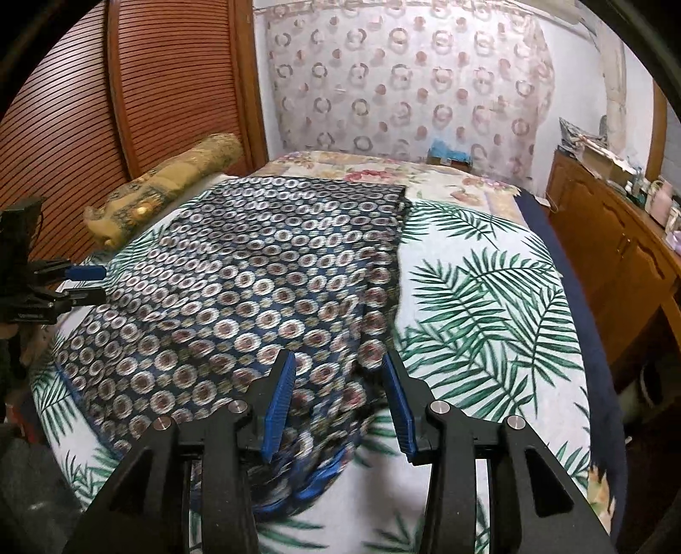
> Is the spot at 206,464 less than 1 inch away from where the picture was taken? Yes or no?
No
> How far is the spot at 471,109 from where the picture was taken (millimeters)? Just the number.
1374
